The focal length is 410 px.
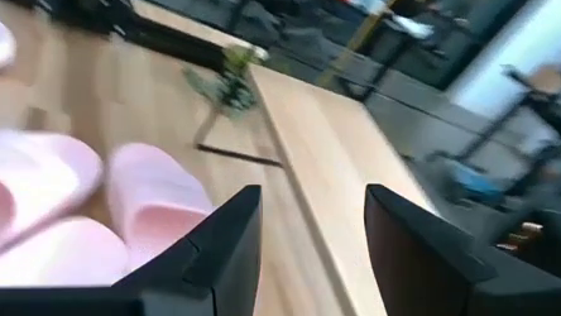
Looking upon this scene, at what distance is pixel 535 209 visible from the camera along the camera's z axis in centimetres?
266.2

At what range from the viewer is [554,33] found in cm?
406.0

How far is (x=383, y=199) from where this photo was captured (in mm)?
96

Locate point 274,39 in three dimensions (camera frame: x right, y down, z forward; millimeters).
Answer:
(-50, -1033, 3501)

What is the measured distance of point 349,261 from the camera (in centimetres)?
32.5

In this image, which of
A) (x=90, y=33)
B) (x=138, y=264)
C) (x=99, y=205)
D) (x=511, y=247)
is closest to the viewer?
(x=138, y=264)

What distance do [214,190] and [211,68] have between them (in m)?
0.309

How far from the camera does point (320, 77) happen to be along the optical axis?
11.339 feet

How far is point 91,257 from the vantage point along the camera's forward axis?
0.342 meters

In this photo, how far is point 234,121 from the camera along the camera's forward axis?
67.3cm

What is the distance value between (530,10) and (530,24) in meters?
0.140

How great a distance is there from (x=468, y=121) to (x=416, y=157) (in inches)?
62.37

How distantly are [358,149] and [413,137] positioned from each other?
10.791 feet

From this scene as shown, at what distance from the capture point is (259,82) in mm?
472

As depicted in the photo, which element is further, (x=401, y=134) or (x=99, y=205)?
(x=401, y=134)

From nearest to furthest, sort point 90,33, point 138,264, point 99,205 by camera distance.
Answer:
point 138,264 < point 99,205 < point 90,33

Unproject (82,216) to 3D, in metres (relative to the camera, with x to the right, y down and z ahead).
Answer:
(-0.190, 0.056, 0.395)

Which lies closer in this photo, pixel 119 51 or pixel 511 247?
pixel 119 51

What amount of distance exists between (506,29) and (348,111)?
4.515m

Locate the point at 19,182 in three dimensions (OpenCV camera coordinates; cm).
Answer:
(-20.0, 1.9, 31.3)

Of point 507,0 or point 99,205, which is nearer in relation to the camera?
point 99,205

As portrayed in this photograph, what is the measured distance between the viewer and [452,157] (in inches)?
137.17

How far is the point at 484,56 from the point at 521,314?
4.927 metres
